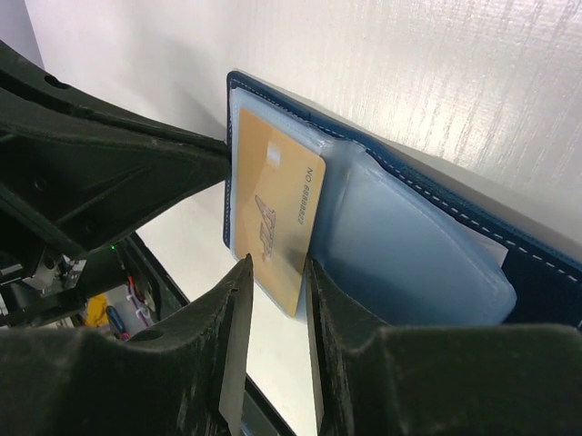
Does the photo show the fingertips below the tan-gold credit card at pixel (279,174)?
Yes
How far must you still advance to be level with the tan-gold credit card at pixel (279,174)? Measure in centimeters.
2.4 centimeters
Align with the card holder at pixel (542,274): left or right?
Right
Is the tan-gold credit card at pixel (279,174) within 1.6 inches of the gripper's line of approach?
Yes
